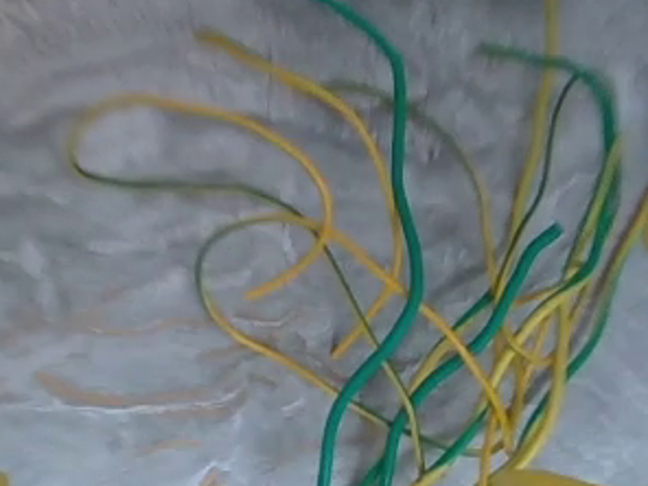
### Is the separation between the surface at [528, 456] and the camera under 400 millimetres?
Yes.

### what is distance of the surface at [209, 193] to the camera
Around 222 millimetres.

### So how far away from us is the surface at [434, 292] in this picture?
Around 247 millimetres.

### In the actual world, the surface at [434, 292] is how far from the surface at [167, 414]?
Around 84 millimetres.

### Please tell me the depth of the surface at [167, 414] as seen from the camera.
Around 209 millimetres.

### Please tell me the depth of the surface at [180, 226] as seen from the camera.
Around 217 millimetres.

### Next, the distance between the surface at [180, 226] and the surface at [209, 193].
Around 12 millimetres.

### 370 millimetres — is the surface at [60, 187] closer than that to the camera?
Yes.

